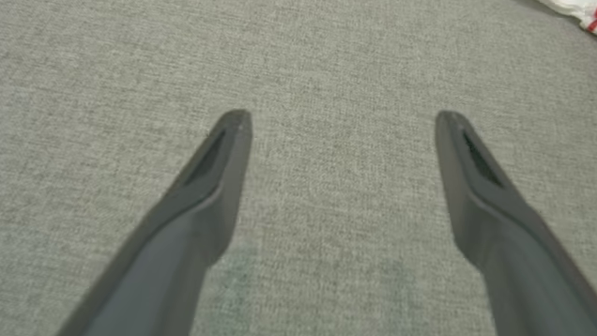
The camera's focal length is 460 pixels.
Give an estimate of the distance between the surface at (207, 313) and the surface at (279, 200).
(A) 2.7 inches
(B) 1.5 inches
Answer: (B)
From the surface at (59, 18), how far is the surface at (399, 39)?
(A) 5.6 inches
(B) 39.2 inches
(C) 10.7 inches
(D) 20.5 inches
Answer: (A)
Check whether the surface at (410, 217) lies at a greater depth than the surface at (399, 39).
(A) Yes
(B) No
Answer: (B)
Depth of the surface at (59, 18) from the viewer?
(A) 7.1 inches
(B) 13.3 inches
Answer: (A)
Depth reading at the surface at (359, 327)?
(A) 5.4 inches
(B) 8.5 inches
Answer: (A)
